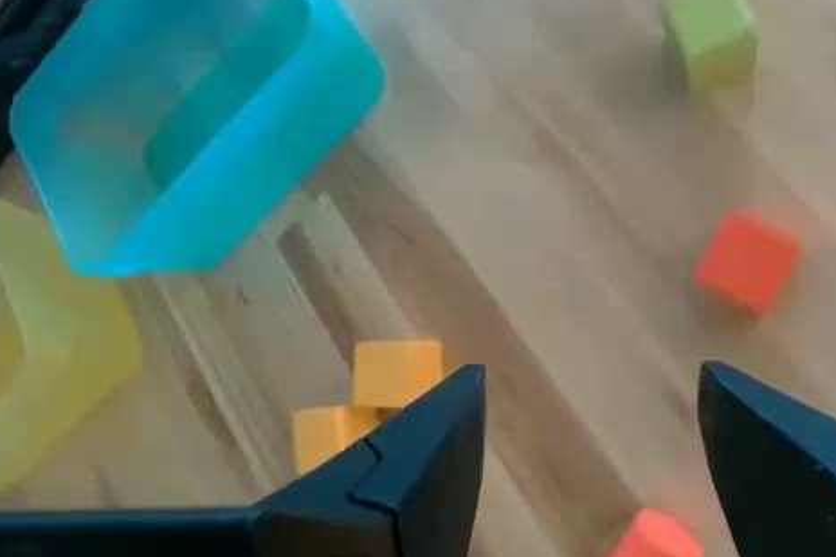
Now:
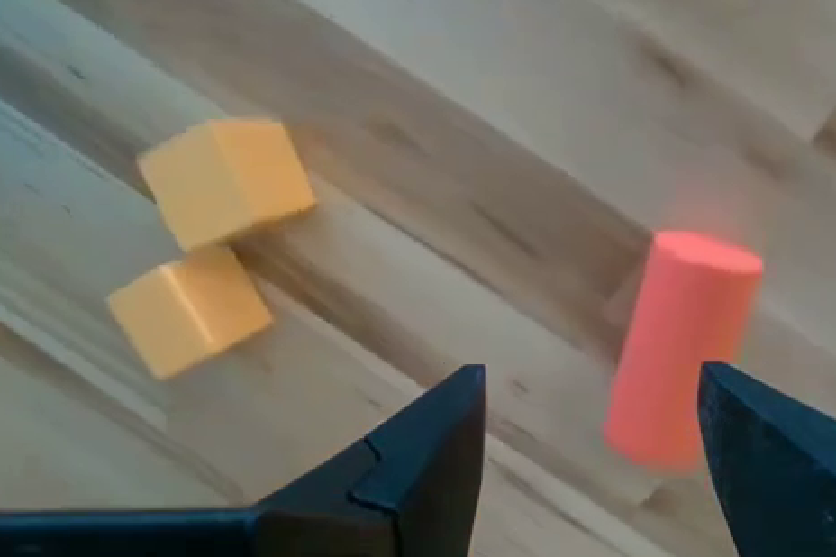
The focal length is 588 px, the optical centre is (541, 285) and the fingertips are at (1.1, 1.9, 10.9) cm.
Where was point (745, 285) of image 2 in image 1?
out of view
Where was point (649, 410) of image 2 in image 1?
out of view
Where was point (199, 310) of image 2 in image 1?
[345, 444]
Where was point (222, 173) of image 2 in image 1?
[400, 374]
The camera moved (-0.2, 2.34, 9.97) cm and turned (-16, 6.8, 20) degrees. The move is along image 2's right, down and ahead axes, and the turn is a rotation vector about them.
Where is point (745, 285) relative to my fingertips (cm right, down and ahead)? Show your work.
Match in image 1: out of view, so can't triangulate
Depth by eye ≈ 14.8 cm
Right of the camera = (x − centre x) × depth ÷ focal length = (745 − 541) × 14.8 ÷ 588 = 5.1 cm
Down from the camera = (y − centre y) × depth ÷ focal length = (285 − 285) × 14.8 ÷ 588 = 0.0 cm
Offset = (right, down, depth) − fingertips = (5.1, 0.0, 14.8) − (1.1, 1.9, 10.9) = (4.0, -1.9, 3.9) cm
Between the fingers? no
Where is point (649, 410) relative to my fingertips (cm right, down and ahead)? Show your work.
Match in image 1: out of view, so can't triangulate
Depth by eye ≈ 16.1 cm
Right of the camera = (x − centre x) × depth ÷ focal length = (649 − 541) × 16.1 ÷ 588 = 3.0 cm
Down from the camera = (y − centre y) × depth ÷ focal length = (410 − 285) × 16.1 ÷ 588 = 3.4 cm
Offset = (right, down, depth) − fingertips = (3.0, 3.4, 16.1) − (1.1, 1.9, 10.9) = (1.9, 1.5, 5.2) cm
Between the fingers? no
